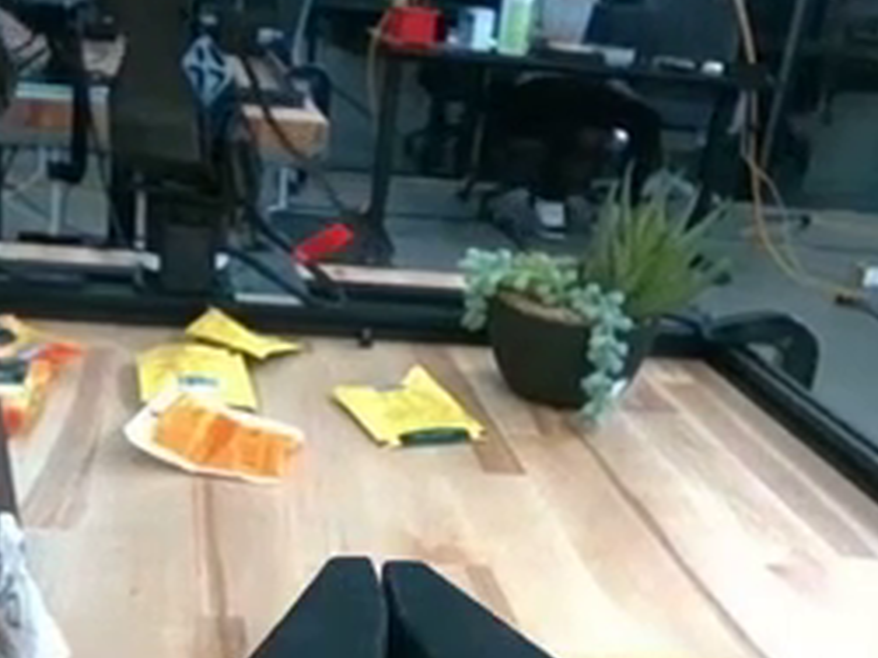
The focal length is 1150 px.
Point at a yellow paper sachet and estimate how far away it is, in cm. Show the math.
Position in the image: (183, 365)
Endpoints: (137, 373), (249, 377)
Span in pixels = sqrt((249 - 137)^2 + (377 - 373)^2) = 112 px
Actual span: about 6.4 cm
Depth = focal length * actual span / span in pixels = 1150 * 6.4 / 112 = 65.7 cm
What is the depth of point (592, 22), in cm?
424.5
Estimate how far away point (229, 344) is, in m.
0.700
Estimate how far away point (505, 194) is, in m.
4.568
